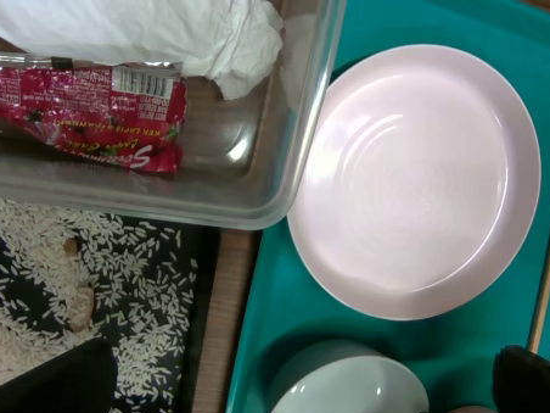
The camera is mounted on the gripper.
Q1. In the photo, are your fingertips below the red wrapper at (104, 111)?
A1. yes

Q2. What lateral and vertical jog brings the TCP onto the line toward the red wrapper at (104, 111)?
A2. 11.6cm to the left and 2.9cm up

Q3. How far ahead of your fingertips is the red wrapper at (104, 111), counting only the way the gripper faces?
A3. 15.9cm

